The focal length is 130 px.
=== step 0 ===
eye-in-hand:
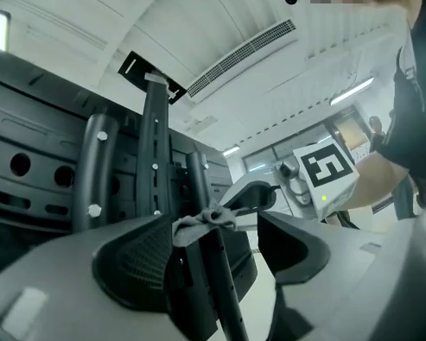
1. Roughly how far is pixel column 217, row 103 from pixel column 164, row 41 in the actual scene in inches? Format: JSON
{"value_in": 38.1}
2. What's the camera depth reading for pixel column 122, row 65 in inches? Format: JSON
{"value_in": 12.0}
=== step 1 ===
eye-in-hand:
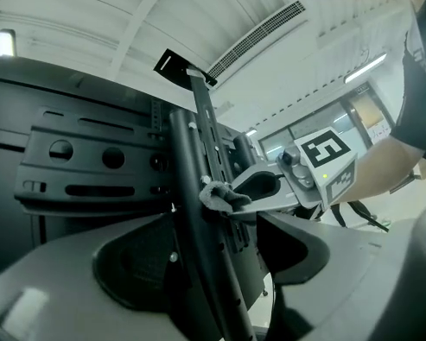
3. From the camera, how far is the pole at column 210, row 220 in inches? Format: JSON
{"value_in": 6.8}
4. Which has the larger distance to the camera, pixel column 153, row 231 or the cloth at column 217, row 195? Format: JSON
{"value": "cloth at column 217, row 195"}
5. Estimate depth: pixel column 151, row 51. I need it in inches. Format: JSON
{"value_in": 39.1}
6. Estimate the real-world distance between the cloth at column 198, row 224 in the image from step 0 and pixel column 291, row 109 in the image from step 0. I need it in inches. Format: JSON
{"value_in": 133.8}
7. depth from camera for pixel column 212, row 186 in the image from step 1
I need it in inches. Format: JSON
{"value_in": 6.2}
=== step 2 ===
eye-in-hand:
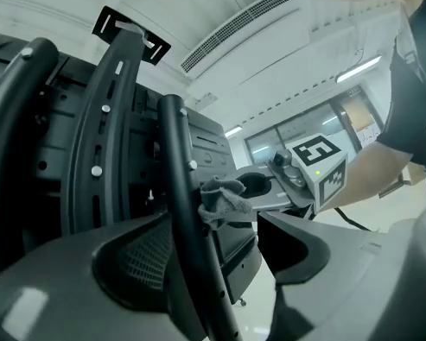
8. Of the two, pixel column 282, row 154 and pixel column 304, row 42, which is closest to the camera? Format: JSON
{"value": "pixel column 282, row 154"}
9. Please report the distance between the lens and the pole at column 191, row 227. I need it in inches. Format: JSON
{"value_in": 6.2}
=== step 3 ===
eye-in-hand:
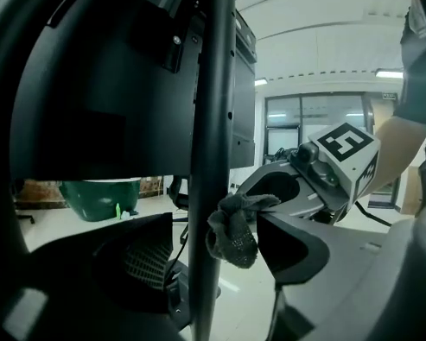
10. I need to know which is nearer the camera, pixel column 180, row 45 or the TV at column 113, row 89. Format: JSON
{"value": "TV at column 113, row 89"}
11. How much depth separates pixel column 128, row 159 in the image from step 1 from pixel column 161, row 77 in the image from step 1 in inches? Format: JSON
{"value_in": 47.3}
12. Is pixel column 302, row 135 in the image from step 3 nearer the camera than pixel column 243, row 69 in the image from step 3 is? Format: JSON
{"value": false}
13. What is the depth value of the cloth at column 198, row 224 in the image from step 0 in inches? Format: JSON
{"value_in": 6.2}
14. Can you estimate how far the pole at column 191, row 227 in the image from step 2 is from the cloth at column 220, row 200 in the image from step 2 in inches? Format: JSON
{"value_in": 2.2}
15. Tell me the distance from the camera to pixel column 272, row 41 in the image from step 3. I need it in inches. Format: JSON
{"value_in": 51.1}
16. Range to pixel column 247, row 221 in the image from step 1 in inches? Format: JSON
{"value_in": 7.4}
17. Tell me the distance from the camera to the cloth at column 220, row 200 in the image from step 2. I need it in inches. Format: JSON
{"value_in": 5.5}
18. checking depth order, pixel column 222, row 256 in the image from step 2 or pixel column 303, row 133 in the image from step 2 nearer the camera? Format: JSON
{"value": "pixel column 222, row 256 in the image from step 2"}
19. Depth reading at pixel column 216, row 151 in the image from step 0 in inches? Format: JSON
{"value_in": 30.6}
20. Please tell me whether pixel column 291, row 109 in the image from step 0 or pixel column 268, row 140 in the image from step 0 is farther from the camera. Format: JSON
{"value": "pixel column 268, row 140 in the image from step 0"}
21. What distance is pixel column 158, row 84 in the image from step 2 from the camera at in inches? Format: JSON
{"value_in": 60.3}
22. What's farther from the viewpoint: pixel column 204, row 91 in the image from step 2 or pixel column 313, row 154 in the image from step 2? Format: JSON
{"value": "pixel column 204, row 91 in the image from step 2"}
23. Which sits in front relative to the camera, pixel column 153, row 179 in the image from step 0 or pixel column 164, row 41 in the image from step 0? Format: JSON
{"value": "pixel column 153, row 179 in the image from step 0"}
